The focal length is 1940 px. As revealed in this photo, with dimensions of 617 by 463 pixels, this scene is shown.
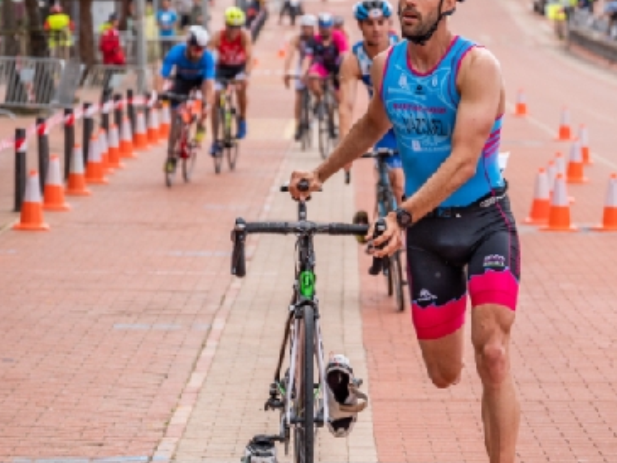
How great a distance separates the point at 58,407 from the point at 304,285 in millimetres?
2862

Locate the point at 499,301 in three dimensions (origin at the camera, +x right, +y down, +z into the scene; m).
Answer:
(0.72, 0.26, 7.28)

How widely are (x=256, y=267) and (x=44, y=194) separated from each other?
5255 mm

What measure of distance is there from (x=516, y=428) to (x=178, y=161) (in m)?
17.2

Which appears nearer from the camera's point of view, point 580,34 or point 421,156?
point 421,156

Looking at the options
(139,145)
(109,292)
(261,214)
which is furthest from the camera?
(139,145)

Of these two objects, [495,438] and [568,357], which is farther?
[568,357]

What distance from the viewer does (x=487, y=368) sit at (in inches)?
288

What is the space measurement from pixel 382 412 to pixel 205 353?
2.02 metres

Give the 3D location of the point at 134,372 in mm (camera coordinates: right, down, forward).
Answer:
(-975, 789, 10884)

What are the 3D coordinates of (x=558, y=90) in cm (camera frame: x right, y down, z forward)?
(602, -339, 4666)

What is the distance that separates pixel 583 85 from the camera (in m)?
48.5

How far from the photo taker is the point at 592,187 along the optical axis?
22892 mm

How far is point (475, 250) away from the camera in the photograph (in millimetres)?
7374

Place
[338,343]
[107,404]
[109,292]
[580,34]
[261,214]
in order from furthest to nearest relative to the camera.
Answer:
[580,34] > [261,214] > [109,292] > [338,343] > [107,404]

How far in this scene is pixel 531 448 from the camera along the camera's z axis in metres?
8.90

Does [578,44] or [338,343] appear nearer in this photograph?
[338,343]

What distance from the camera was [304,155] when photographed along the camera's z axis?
91.8 ft

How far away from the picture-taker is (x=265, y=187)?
22.6 metres

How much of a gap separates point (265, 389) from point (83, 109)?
48.7ft

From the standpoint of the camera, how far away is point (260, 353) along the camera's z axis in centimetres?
1152

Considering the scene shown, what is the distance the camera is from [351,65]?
579 inches

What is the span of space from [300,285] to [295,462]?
840mm
